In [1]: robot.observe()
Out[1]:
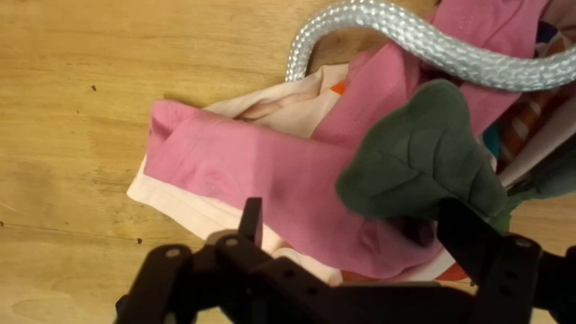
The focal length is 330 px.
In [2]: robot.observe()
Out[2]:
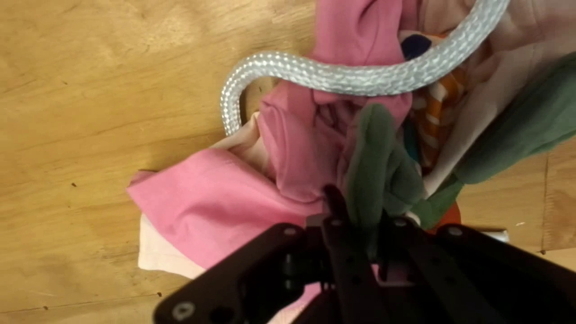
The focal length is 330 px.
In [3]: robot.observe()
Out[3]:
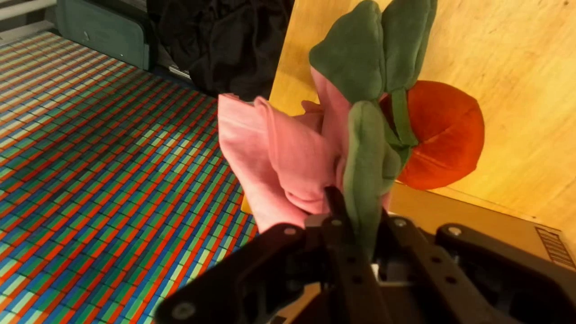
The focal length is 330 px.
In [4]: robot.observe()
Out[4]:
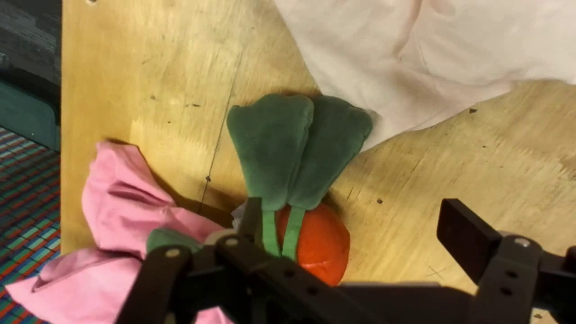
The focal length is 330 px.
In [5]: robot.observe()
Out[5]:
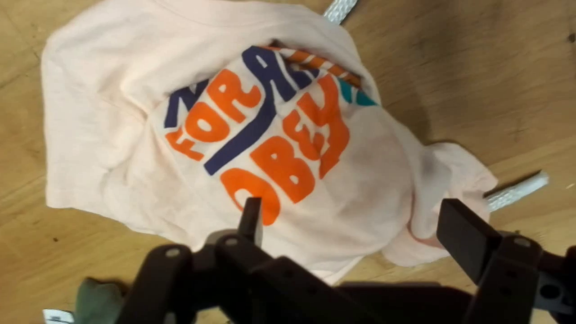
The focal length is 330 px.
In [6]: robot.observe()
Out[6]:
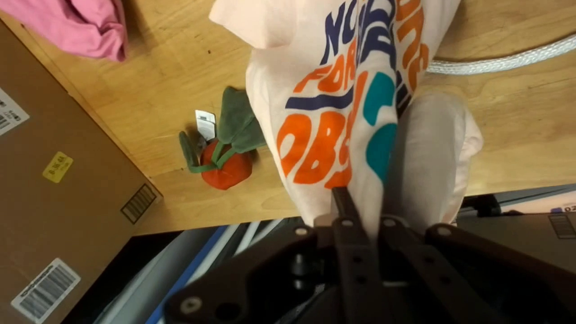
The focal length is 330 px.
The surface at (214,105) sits fifty centimetres from the camera.
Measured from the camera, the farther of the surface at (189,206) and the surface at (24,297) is the surface at (189,206).
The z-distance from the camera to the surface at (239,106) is forty-five centimetres.
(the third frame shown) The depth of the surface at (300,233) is twelve centimetres.
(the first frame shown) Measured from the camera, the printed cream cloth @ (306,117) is twenty-four centimetres away.
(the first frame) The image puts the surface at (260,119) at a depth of twenty-four centimetres.
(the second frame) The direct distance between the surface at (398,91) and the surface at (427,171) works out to five centimetres.
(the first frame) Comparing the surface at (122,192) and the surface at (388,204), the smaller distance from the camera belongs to the surface at (388,204).
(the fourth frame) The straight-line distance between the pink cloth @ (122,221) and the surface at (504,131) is twenty-nine centimetres.
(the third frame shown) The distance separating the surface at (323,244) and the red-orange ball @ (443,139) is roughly eleven centimetres.
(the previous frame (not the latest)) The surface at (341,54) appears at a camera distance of twenty-two centimetres.
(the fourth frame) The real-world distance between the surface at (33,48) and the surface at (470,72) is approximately one hundred fifty-seven centimetres.
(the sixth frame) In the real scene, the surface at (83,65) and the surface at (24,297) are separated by thirty-four centimetres, point to point.
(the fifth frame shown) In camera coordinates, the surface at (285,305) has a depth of eight centimetres.
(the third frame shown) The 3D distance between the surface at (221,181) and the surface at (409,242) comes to ninety-eight centimetres.
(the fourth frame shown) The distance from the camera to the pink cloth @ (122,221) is twenty-seven centimetres.
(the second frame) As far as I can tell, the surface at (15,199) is thirty-two centimetres from the camera.
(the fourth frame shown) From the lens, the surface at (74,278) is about twenty-six centimetres away.
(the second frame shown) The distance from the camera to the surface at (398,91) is seventeen centimetres.
